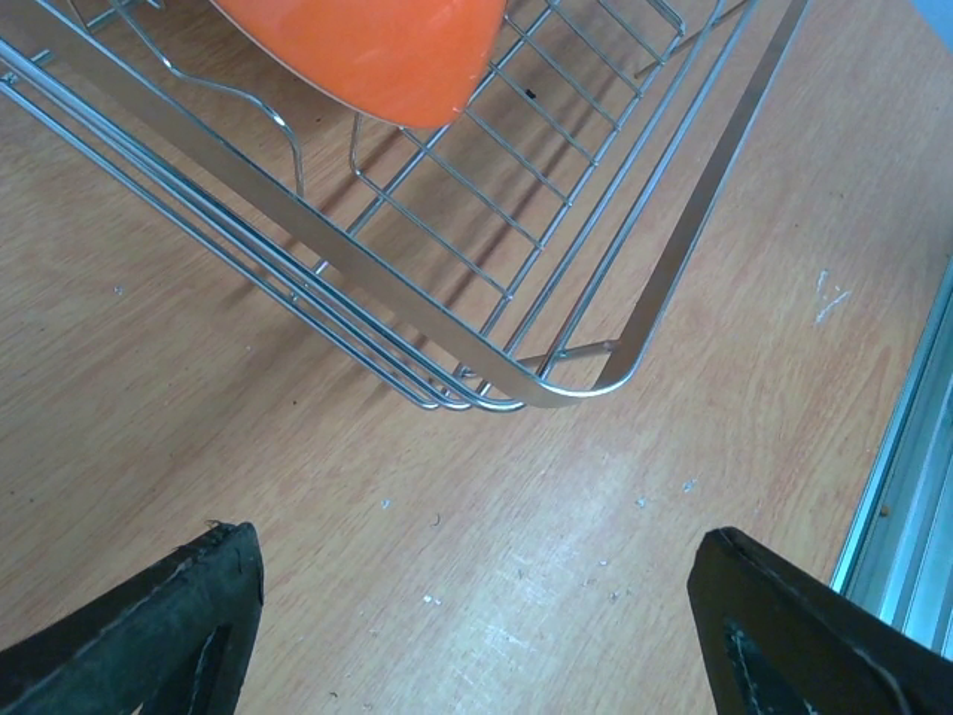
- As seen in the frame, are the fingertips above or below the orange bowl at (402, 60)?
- Below
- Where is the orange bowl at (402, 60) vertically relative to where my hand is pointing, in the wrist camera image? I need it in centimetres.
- 7.5 centimeters up
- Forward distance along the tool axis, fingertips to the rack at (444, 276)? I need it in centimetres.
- Roughly 17.2 centimeters
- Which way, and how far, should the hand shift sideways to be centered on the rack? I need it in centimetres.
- 1.5 centimeters to the left
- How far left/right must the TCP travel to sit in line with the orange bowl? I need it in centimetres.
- 2.1 centimeters to the left
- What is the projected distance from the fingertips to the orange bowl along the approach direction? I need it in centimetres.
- Roughly 10.7 centimeters
